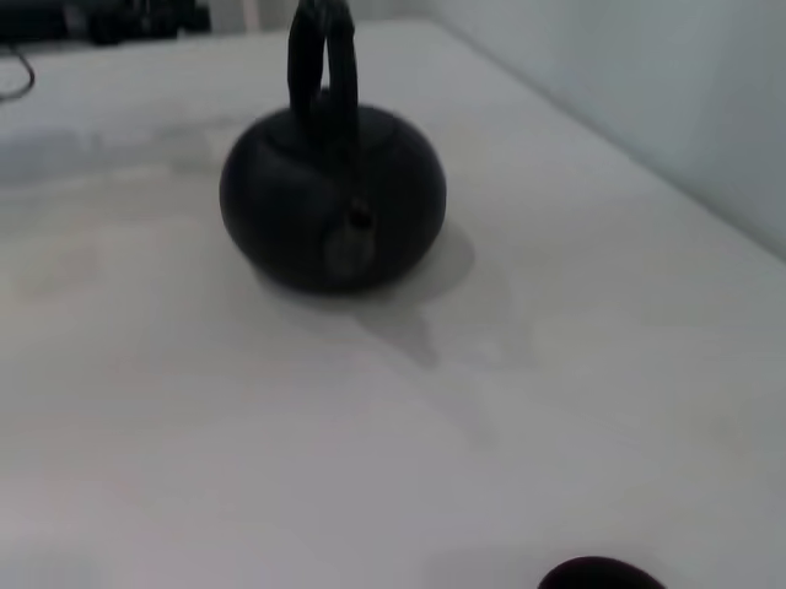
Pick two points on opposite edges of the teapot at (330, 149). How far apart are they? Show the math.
True size ≈ 10.9 cm
Edge pixels: (222, 212), (391, 114)
Apparent size = sqrt((391 - 222)^2 + (212 - 114)^2) = 195 px
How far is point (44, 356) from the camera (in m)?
0.382
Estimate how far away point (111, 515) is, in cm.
30.6
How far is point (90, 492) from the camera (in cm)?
31.5
